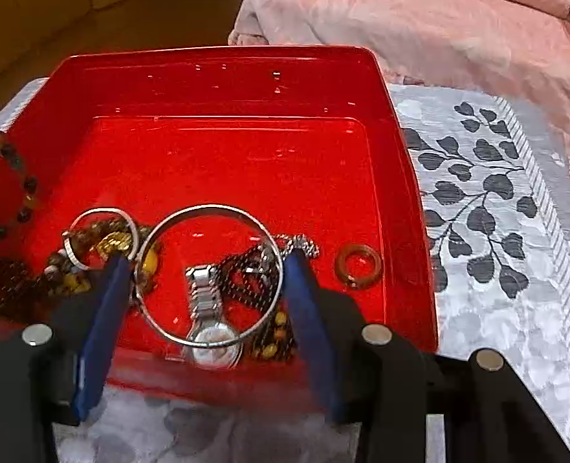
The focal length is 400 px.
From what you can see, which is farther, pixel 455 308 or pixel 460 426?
pixel 455 308

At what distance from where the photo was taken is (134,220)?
0.783 ft

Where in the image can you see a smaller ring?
(103, 235)

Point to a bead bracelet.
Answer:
[10,186]

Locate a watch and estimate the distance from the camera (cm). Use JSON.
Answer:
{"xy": [210, 315], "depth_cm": 20.1}

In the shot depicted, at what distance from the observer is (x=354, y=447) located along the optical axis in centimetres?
17.5

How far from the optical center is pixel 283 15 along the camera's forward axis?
641 mm

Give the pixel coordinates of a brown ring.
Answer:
(360, 265)

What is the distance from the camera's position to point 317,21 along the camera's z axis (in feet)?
2.056

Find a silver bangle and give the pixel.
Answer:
(215,215)

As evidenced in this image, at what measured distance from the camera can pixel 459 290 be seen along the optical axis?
227mm

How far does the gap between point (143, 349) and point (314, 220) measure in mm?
132

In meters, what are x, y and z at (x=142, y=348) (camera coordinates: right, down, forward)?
(-0.074, 0.066, 0.201)

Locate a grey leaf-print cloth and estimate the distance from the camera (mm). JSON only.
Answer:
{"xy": [498, 193], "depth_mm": 271}

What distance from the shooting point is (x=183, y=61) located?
0.274m

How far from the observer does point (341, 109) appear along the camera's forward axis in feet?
1.012

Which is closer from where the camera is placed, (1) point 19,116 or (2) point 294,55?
(1) point 19,116

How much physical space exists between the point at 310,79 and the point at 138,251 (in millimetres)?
178

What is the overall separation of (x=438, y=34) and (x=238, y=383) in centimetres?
63.4

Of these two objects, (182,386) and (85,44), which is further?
(85,44)

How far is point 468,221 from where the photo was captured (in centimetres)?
25.7

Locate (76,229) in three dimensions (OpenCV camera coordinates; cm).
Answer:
(-13.1, 0.2, 23.0)

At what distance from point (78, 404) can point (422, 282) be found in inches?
5.53
